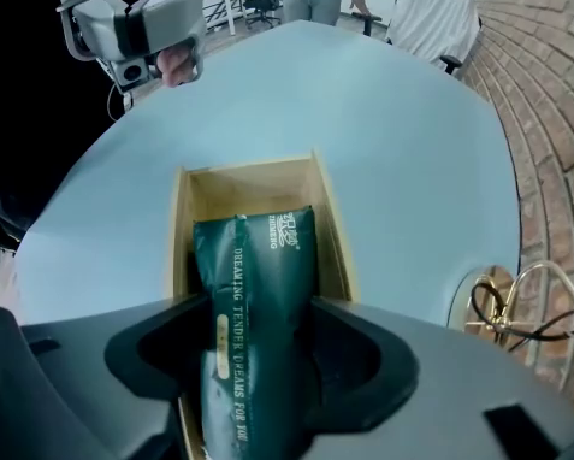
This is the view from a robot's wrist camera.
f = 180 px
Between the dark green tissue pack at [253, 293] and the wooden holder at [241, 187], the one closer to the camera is the dark green tissue pack.
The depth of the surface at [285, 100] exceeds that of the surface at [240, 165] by 130 mm.
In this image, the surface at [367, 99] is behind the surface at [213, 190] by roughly 127 mm.
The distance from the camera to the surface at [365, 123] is 260 mm.
